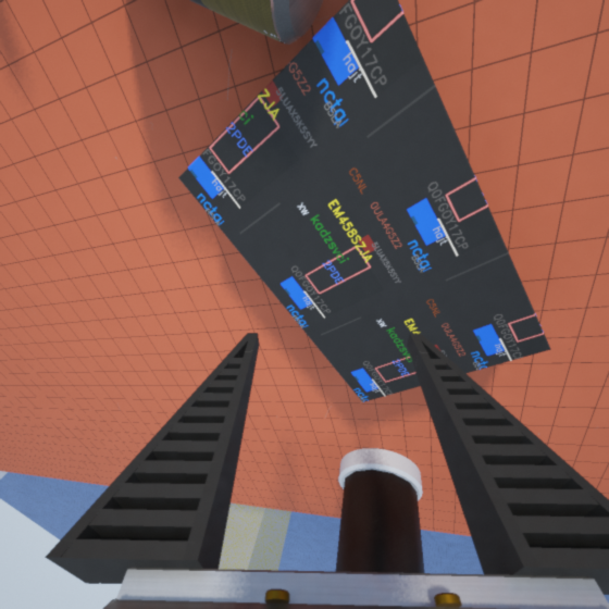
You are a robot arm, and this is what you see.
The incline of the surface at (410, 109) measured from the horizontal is 0 degrees.
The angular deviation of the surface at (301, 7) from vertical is 0 degrees.
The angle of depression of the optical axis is 55 degrees.
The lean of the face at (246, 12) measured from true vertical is 22 degrees.
